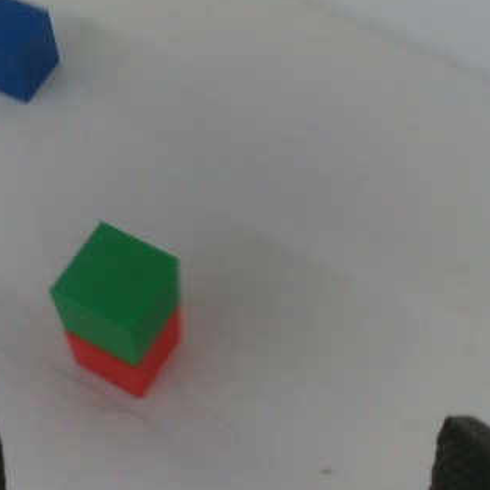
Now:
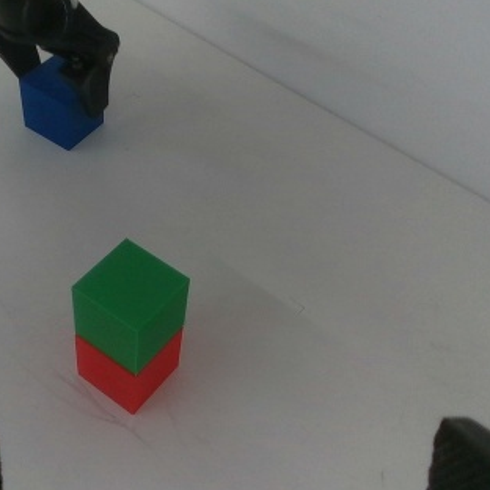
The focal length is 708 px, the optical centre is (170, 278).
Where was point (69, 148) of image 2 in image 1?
[27, 98]
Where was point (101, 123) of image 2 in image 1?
[57, 62]
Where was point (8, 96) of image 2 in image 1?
out of view
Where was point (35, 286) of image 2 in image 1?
[15, 270]
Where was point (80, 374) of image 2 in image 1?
[78, 364]
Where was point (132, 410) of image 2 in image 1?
[138, 394]
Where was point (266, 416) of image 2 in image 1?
[282, 378]
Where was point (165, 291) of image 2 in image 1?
[152, 280]
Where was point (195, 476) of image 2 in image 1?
[215, 456]
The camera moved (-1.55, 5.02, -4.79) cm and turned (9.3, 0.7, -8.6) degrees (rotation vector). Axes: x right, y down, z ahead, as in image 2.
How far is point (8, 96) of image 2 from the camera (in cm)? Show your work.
Match in image 1: out of view, so can't triangulate
Depth by eye: about 65.8 cm
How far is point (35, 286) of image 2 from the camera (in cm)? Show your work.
Match in image 1: (15, 270)
Lens distortion: small
Corrected for the turn = (15, 270) rotated by (-9.3, -0.7, 8.6) degrees = (-1, 361)
Parallax in y = 361 - 286 = 75 px
Pixels from centre = 361 - 278 = 83 px
Depth = (focal length * move down - pixels from centre * move ahead) / parallax = (708 * 5.02 - 83 * (-4.79)) / 75 = (3554.16 - (-397.57)) / 75 = 3951.73 / 75 = 52.7 cm
